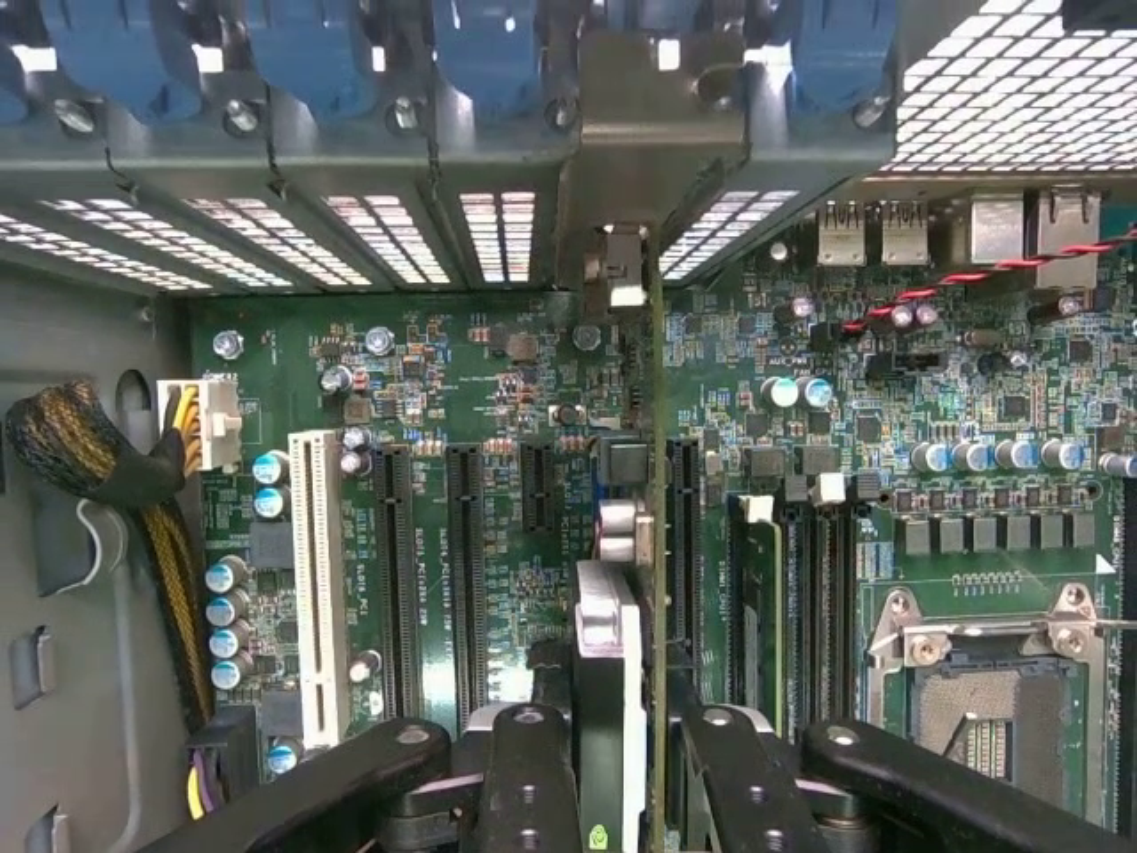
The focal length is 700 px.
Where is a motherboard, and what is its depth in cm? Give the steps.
Pixel: (894, 510)
Edges: (205, 511), (1120, 540)
Size in the image = √((1120 − 205)² + (540 − 511)²) = 915 px
Real size ≈ 27.3 cm
Depth = focal length × real size ÷ size in the image = 700 × 27.3 ÷ 915 = 20.9 cm
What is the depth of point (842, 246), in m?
0.19
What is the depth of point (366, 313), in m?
0.20
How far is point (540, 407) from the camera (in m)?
0.20
